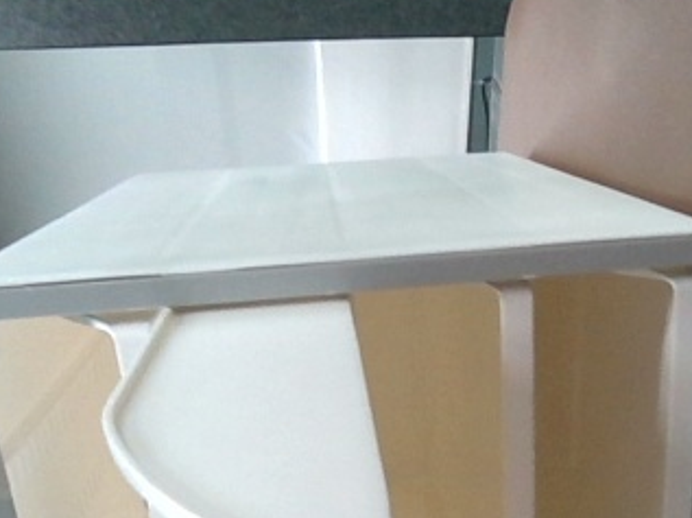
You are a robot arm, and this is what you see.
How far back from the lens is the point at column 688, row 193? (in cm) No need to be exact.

36cm

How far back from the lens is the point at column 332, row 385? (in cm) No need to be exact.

22cm

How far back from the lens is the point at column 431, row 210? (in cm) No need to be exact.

38cm

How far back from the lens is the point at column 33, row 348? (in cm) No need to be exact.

36cm

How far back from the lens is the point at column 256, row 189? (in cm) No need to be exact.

49cm

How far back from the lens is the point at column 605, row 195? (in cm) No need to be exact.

39cm

